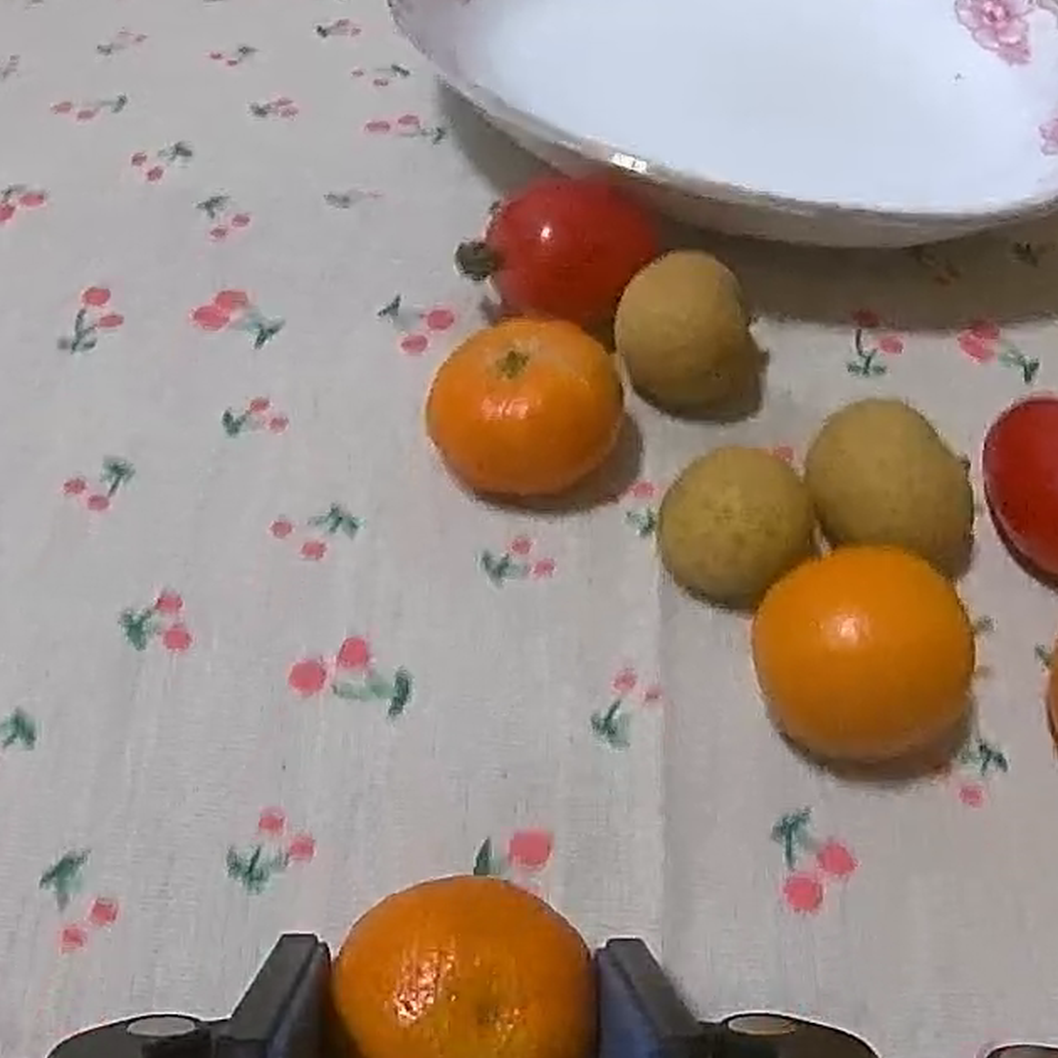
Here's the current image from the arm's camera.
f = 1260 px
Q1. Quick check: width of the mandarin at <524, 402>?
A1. About 34 millimetres.

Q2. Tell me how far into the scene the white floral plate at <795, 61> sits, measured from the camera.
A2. About 302 millimetres.

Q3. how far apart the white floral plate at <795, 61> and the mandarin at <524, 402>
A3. About 171 millimetres.

